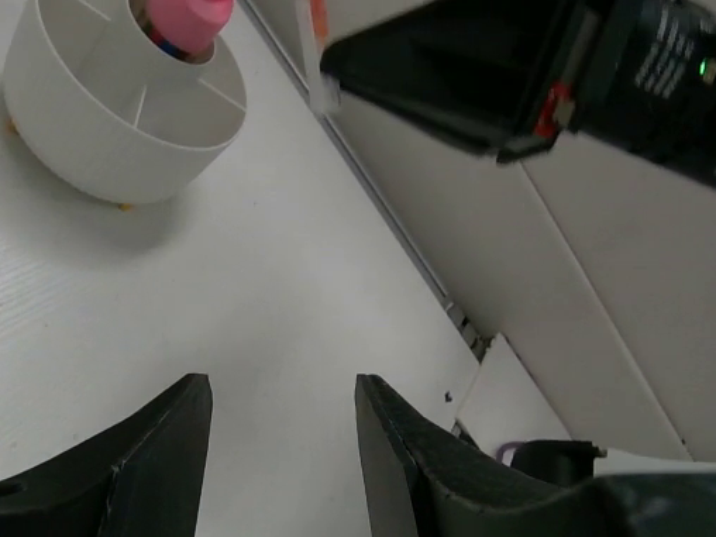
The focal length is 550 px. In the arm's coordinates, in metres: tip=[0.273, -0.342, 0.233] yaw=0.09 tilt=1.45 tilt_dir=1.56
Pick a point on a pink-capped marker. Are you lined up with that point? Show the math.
Pink-capped marker: pixel (190, 9)
Going straight down, the gripper lands at: (32, 513)
Error right in the image ~ -0.017 m, ignoring height (the point only appears right of the landing spot because of the viewpoint)
Error up in the image ~ 0.250 m
Image right, in the arm's axes = (cos(yaw), sin(yaw)) = (cos(0.09), sin(0.09)) = (0.996, 0.090)
Image up, in the arm's axes = (-sin(yaw), cos(yaw)) = (-0.090, 0.996)
Move = error right * image right + error up * image up = -0.017 * (0.996, 0.090) + 0.250 * (-0.090, 0.996) = (-0.039, 0.247) m
New position = tip + move = (0.273, -0.342) + (-0.039, 0.247) = (0.234, -0.095) m
Distance to move = sqrt((-0.039)**2 + 0.247**2) = 0.250 m
Lined up (within 0.02 m)? 0.250 >= 0.02, so no
